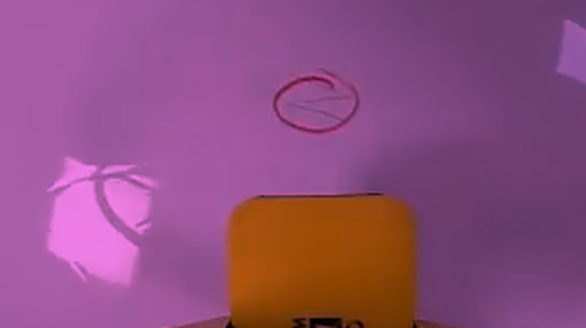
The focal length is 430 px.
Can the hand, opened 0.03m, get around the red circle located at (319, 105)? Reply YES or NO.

NO.

